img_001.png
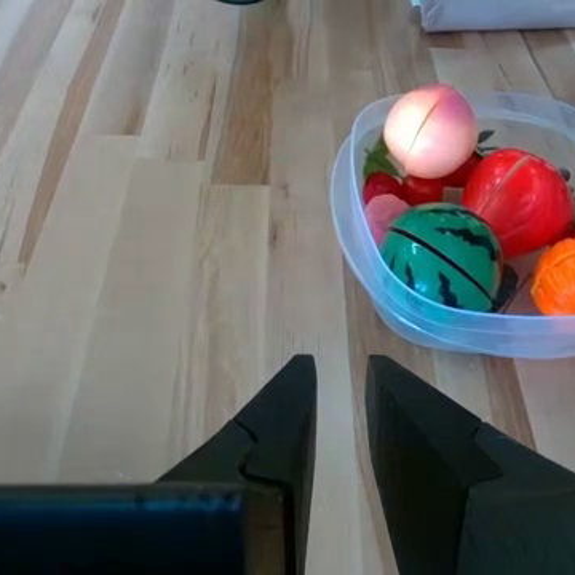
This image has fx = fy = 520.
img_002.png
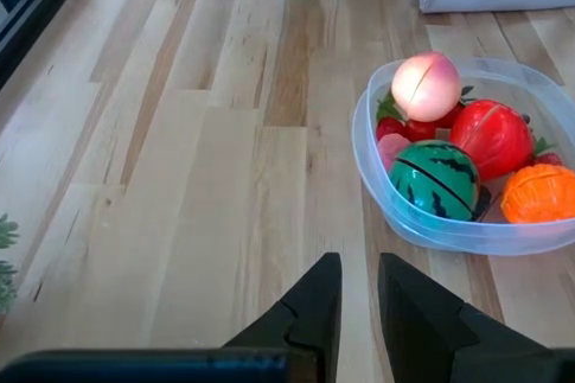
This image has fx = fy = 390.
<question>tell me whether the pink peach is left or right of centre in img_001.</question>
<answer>Right.</answer>
